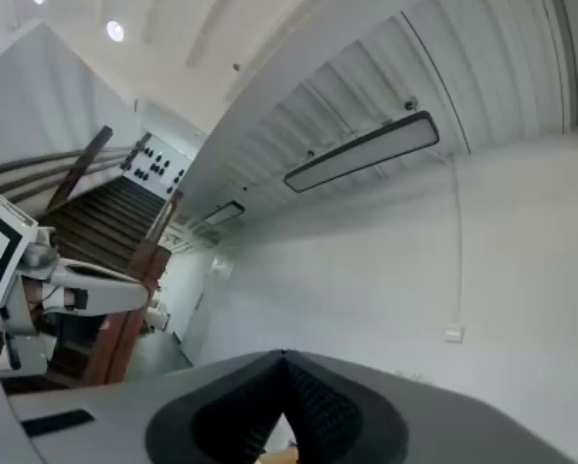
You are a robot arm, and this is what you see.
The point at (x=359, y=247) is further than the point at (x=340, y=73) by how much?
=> about 0.54 m
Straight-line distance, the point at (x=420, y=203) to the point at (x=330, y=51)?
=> about 1.23 m
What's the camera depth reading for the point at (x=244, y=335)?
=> about 2.36 m
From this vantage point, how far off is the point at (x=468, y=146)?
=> about 1.32 m
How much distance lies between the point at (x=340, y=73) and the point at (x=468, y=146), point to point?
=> about 1.11 m
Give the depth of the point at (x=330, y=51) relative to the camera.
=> about 0.96 m
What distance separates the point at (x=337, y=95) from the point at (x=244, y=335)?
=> about 2.59 m
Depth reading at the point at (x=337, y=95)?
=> about 1.41 m
